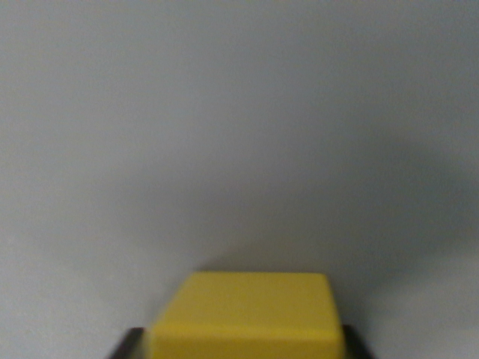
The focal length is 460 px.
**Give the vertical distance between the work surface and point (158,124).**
About 0.0 cm

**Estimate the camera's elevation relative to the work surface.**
About 13.7 cm

